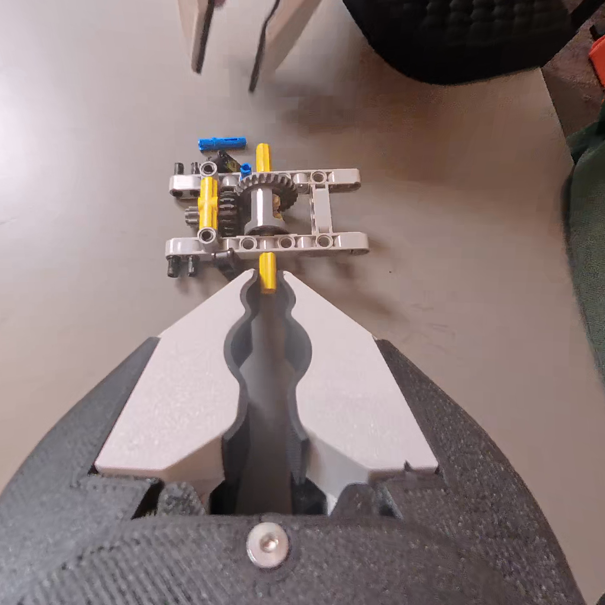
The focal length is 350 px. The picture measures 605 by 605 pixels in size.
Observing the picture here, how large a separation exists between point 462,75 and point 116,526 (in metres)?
0.303

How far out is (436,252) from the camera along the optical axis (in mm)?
201

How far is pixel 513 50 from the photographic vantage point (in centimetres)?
25.8

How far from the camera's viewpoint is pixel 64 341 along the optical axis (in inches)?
4.98

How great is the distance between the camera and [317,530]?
2.04 inches

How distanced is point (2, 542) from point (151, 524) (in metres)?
0.024

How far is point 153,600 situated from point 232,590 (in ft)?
0.033

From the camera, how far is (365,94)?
8.72 inches

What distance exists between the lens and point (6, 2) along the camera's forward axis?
161 mm

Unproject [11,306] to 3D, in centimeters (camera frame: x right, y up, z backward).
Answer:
(-11.2, -0.2, -12.4)

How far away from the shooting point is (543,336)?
0.207 meters

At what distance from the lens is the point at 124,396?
74mm

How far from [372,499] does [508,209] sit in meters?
0.223

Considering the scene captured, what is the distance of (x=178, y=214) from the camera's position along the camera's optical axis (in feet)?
0.518

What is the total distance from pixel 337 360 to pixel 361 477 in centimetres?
3.0

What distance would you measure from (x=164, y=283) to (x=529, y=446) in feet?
0.626

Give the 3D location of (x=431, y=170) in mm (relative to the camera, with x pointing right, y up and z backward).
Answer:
(76, 79, -219)

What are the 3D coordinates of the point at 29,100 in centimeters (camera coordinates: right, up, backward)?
(-12.6, 9.2, -15.0)
